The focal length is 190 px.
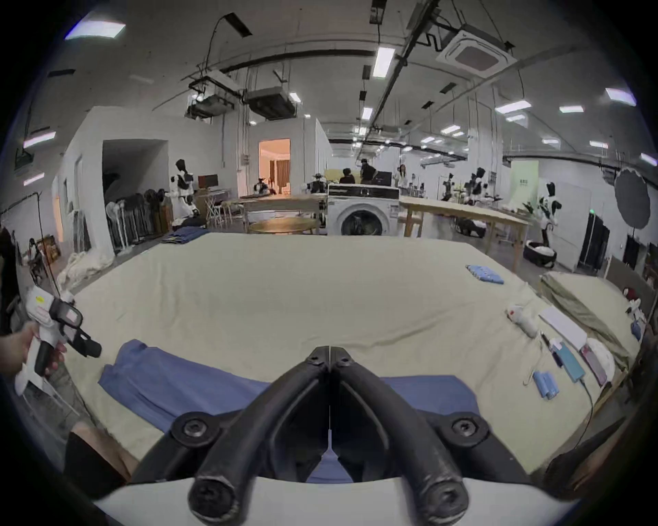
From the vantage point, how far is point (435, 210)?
145.4cm

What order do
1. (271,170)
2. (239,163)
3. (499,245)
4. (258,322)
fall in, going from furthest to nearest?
(271,170), (239,163), (499,245), (258,322)

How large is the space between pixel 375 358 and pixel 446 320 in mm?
226

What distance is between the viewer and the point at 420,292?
0.531 meters

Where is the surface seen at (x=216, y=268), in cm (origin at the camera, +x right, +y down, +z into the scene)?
(-42.6, 1.9, 65.8)

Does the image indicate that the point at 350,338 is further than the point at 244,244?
No

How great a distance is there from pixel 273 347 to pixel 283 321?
0.079 metres

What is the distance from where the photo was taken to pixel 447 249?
2.987 feet

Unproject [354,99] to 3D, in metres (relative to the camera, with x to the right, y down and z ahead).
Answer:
(1.127, -7.260, 6.595)

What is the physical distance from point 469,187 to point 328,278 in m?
4.973

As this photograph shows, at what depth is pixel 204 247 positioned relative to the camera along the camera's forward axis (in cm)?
87.0

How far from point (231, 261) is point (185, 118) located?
5.771 meters

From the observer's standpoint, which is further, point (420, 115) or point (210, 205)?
point (420, 115)

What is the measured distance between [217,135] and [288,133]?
7.597 feet

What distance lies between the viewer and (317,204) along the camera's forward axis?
1.646 metres

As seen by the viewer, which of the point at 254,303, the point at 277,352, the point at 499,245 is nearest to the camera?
the point at 277,352

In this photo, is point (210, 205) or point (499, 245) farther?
point (210, 205)

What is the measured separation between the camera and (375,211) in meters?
1.498

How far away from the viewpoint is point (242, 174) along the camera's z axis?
5471mm

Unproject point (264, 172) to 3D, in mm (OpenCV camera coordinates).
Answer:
(-2277, -3185, 6153)

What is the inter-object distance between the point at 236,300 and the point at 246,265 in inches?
9.28

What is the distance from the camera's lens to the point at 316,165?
5915mm

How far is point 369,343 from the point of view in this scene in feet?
1.167
